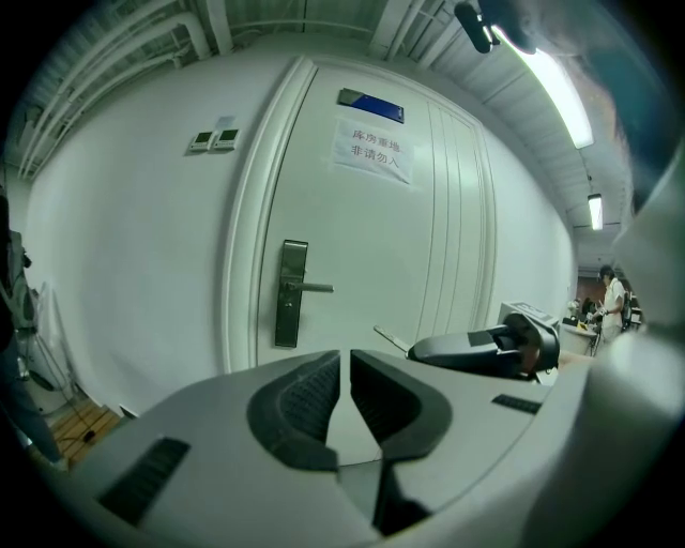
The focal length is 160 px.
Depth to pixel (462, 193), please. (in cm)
~58.6 centimeters
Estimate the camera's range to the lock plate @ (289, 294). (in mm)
~458 millimeters
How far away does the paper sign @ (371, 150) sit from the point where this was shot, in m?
~0.494 meters
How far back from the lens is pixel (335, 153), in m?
~0.473 meters
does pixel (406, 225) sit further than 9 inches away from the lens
yes
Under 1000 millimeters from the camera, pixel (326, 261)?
yes
